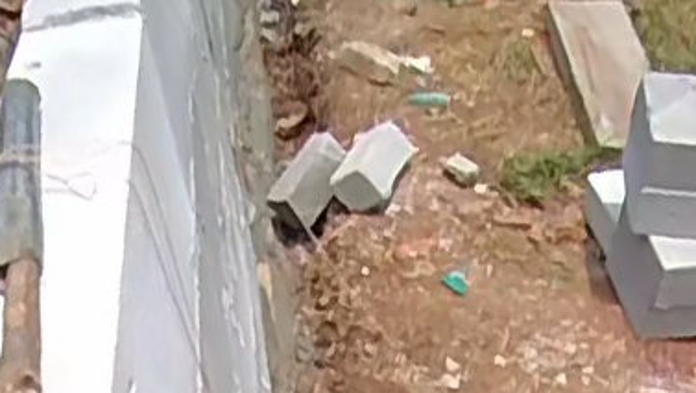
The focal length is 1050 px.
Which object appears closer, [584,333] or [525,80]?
[584,333]

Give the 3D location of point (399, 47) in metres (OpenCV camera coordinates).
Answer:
(0.140, -0.403, 2.848)

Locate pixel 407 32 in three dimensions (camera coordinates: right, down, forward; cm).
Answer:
(15.8, -43.8, 281.8)

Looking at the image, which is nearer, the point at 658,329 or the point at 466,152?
the point at 658,329

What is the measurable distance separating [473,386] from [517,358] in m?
0.093

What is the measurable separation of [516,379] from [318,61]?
141.0 centimetres

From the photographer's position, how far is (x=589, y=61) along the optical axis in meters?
2.597

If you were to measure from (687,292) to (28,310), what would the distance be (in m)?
1.423

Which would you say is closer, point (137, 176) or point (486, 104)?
point (137, 176)

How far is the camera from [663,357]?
1.773 m

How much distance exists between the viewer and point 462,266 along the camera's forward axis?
6.502 feet

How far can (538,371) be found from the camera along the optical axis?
69.47 inches

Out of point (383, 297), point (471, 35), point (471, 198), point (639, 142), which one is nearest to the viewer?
point (639, 142)

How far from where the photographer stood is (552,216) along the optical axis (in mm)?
2121

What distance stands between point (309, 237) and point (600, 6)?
3.588 ft

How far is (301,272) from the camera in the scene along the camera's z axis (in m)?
2.180

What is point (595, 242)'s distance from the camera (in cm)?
203.2

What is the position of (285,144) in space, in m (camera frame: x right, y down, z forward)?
(-0.168, -0.138, 2.838)

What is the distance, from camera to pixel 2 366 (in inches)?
18.71

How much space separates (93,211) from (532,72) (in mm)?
2076

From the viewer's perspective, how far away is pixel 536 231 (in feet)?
6.849

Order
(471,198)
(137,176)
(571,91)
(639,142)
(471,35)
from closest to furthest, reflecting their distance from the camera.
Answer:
(137,176)
(639,142)
(471,198)
(571,91)
(471,35)
